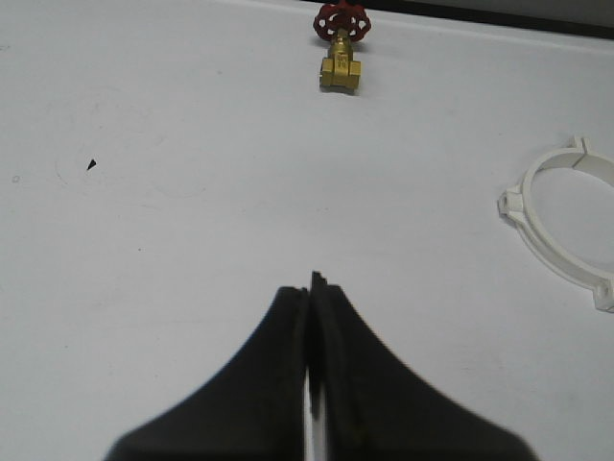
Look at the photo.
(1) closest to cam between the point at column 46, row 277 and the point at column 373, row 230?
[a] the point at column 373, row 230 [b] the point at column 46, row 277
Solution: [b] the point at column 46, row 277
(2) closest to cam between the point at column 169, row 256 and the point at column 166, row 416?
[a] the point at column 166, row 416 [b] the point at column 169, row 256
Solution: [a] the point at column 166, row 416
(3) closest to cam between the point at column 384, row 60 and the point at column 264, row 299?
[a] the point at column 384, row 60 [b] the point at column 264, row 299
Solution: [b] the point at column 264, row 299
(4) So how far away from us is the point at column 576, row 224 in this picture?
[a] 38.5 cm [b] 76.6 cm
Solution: [a] 38.5 cm
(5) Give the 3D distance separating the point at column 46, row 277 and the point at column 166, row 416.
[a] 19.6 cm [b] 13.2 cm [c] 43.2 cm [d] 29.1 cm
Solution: [d] 29.1 cm
